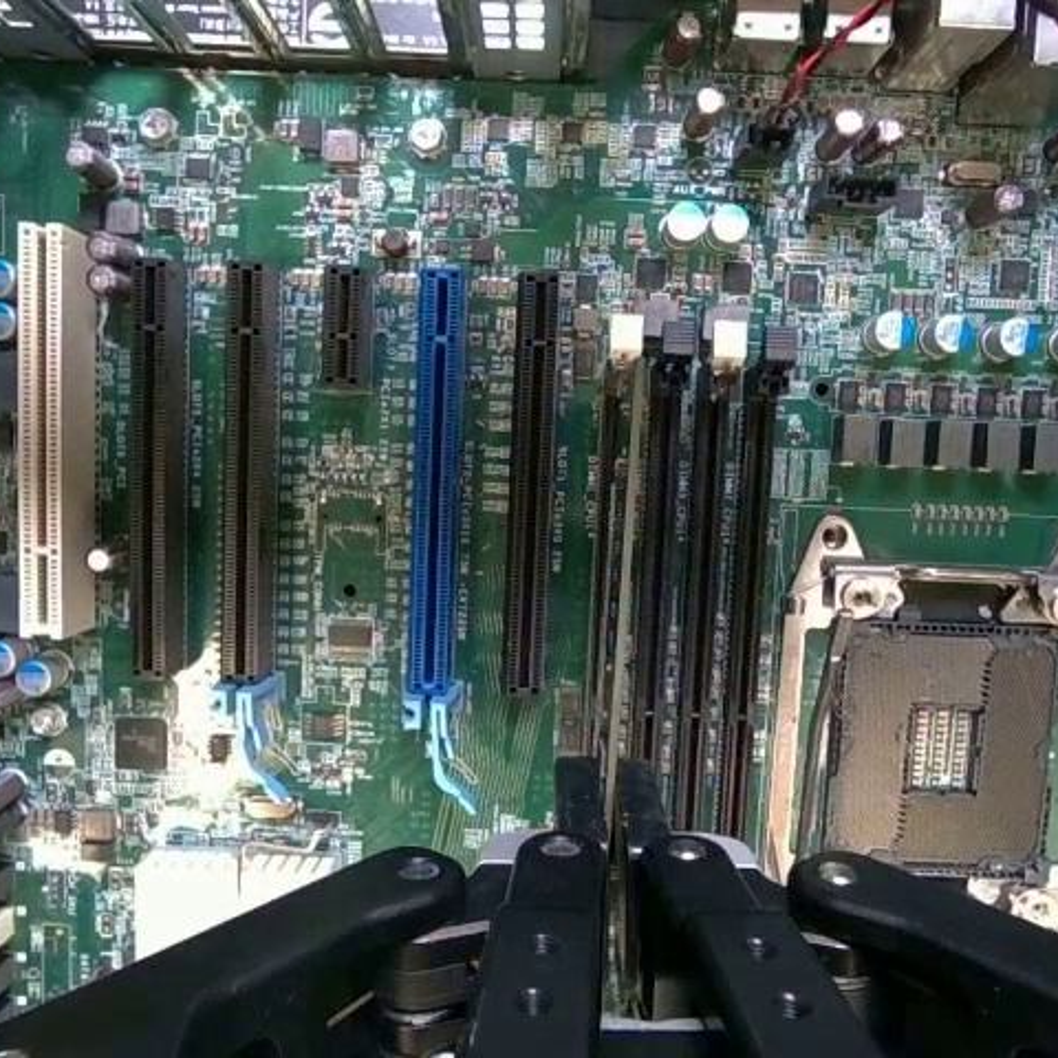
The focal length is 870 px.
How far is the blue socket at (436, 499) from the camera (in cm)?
18.1
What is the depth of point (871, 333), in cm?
18.4
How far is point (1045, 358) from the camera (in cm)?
18.8
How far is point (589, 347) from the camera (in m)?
0.188
